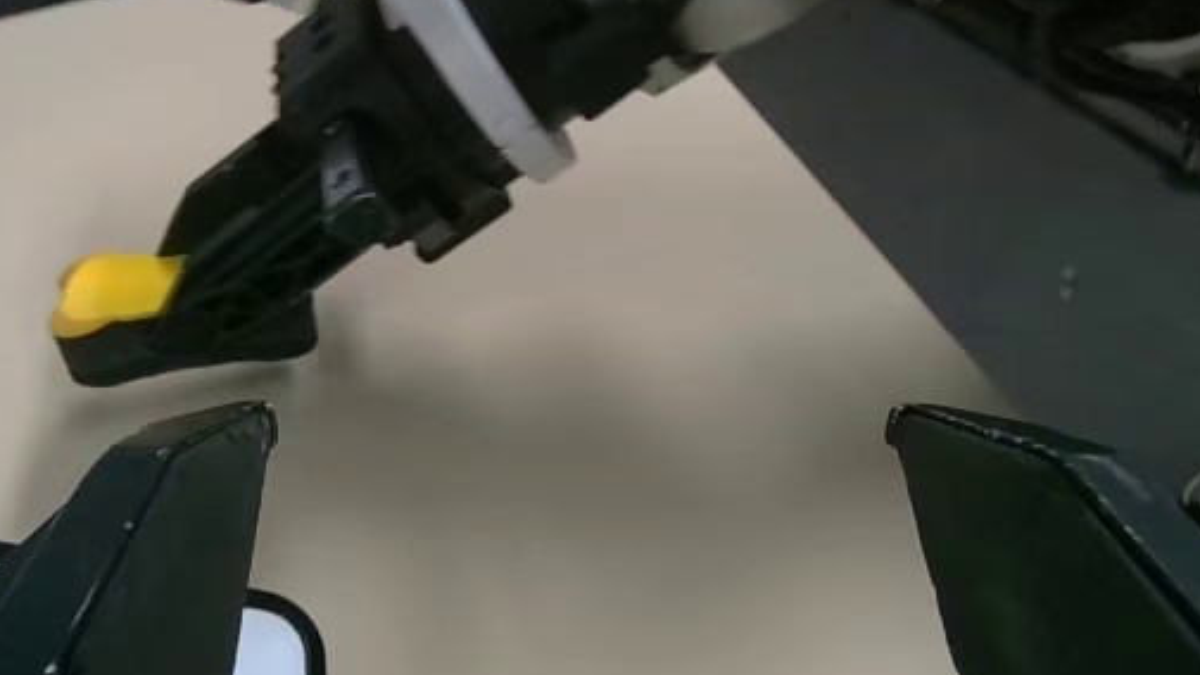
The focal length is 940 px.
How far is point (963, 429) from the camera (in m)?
0.09
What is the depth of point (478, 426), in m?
0.28
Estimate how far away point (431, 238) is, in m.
0.25
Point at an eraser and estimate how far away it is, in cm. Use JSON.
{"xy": [120, 291], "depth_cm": 24.4}
